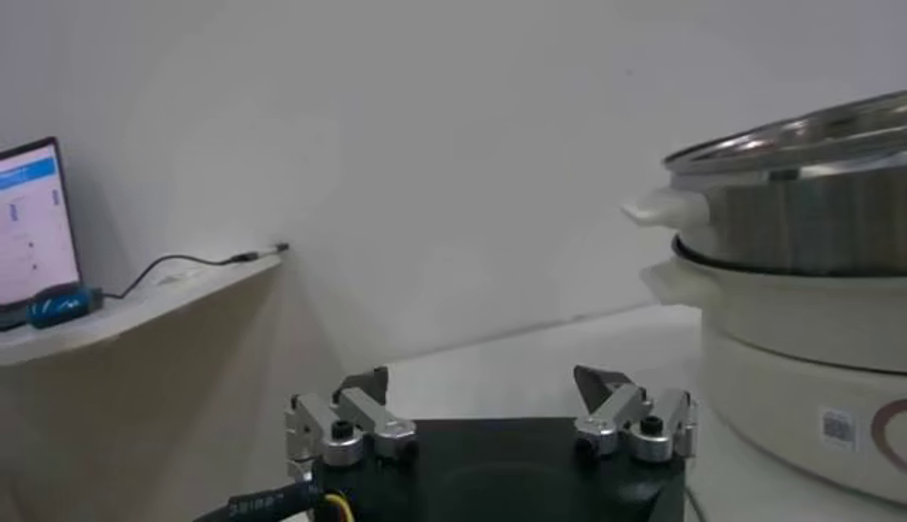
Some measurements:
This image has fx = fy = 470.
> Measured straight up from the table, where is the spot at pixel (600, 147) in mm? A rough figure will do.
236 mm
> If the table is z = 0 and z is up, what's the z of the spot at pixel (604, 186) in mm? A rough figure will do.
182 mm
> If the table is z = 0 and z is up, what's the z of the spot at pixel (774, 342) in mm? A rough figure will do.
96 mm
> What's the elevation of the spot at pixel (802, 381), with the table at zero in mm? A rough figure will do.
76 mm
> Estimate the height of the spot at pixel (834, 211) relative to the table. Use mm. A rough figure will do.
182 mm
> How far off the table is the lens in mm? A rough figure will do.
249 mm
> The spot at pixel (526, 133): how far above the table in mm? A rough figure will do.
280 mm
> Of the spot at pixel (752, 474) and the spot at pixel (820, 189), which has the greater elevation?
The spot at pixel (820, 189)
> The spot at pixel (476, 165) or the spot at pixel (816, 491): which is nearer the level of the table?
The spot at pixel (816, 491)
